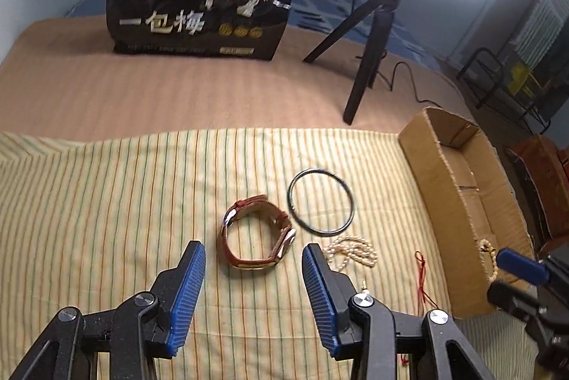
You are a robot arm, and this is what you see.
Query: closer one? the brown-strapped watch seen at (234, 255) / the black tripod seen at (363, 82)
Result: The brown-strapped watch
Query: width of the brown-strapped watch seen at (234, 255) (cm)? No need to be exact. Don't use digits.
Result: Six centimetres
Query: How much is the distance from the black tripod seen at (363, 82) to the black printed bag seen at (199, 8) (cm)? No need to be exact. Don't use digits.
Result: Twenty-two centimetres
